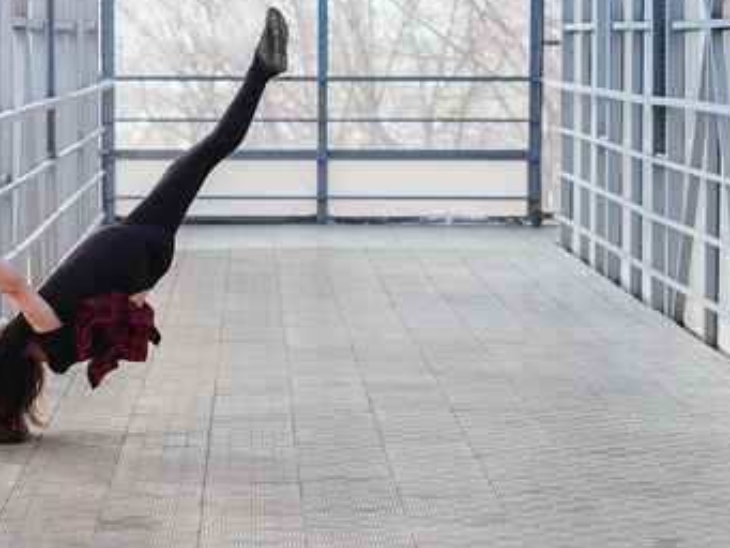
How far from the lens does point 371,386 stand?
30.2 feet

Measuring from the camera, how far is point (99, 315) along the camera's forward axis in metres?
7.90

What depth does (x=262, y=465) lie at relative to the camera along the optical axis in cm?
744

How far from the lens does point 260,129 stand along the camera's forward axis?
19.3 meters

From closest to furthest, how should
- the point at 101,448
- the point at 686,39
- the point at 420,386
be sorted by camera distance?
1. the point at 101,448
2. the point at 420,386
3. the point at 686,39

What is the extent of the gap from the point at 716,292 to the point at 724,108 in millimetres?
1062

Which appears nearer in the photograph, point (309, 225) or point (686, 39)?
point (686, 39)

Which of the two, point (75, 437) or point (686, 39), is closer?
point (75, 437)

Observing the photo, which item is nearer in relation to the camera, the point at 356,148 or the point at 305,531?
the point at 305,531

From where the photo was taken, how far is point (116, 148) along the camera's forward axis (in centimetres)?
1781

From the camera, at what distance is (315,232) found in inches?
674

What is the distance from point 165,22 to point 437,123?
8.85 feet

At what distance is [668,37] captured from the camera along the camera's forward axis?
11.9 m

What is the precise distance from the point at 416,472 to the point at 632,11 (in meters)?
6.38

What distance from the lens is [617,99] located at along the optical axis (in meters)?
13.3

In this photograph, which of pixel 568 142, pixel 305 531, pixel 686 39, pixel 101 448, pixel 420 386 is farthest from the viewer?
pixel 568 142

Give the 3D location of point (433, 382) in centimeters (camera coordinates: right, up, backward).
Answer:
(30, -47, -933)

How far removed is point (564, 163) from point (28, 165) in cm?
552

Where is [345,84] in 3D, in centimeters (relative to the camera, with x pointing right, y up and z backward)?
(-19, 187, -2095)

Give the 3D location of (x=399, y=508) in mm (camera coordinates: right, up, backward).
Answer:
(108, -738, -6715)

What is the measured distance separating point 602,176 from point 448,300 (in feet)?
8.11

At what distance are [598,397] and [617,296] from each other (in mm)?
3797

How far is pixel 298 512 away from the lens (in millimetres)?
6669
